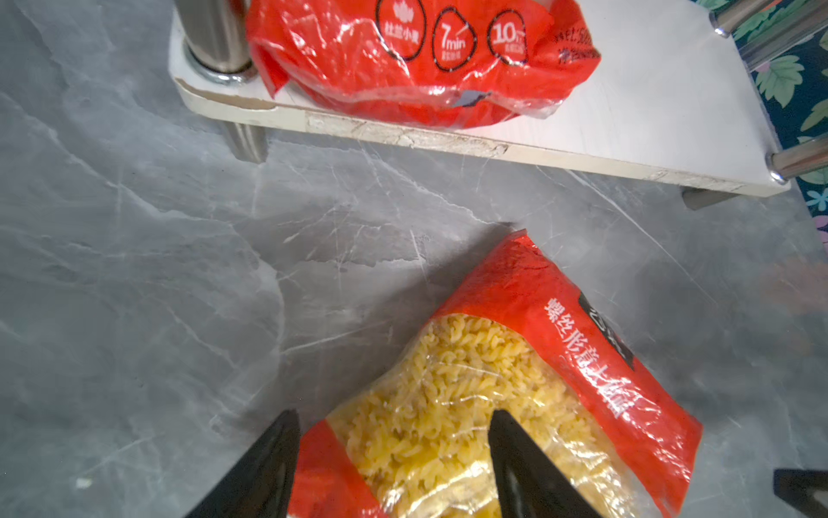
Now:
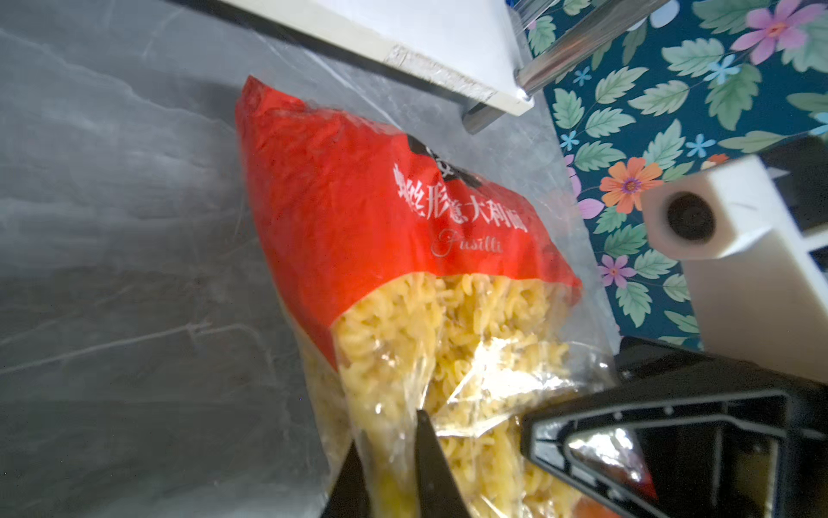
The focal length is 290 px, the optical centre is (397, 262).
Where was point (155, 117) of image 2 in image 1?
[483, 229]
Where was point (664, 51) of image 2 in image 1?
out of view
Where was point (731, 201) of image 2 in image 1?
out of view
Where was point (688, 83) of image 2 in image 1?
out of view
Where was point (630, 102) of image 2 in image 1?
out of view
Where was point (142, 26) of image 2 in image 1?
[475, 171]
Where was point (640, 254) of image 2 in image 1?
out of view
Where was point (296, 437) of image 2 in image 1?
hidden
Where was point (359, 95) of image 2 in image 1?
[592, 191]
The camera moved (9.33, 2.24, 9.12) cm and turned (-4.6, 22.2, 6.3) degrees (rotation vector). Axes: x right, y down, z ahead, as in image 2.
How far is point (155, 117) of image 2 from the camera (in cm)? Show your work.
Match in image 1: (483, 229)
Lens distortion: small, but non-square pixels can throw off triangulation
Depth by eye ≈ 14.5 cm
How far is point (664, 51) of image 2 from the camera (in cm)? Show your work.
Match in image 1: out of view, so can't triangulate
Depth by eye ≈ 45.1 cm
